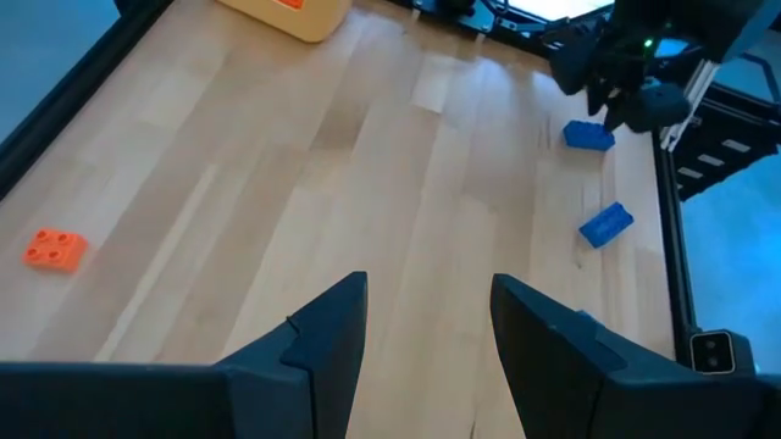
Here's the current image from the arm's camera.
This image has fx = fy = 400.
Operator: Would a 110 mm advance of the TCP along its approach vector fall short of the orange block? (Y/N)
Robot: Y
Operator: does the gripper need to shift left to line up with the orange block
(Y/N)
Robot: Y
